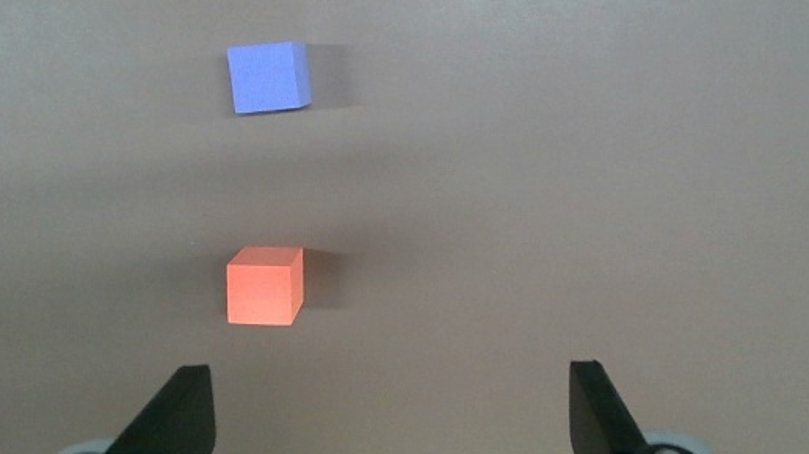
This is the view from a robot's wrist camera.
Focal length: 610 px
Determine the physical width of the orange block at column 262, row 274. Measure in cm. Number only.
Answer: 7.2
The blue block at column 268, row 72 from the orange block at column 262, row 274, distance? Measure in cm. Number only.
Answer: 19.3
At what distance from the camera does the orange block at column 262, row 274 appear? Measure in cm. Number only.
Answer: 58.0
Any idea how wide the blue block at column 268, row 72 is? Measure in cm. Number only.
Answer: 7.1
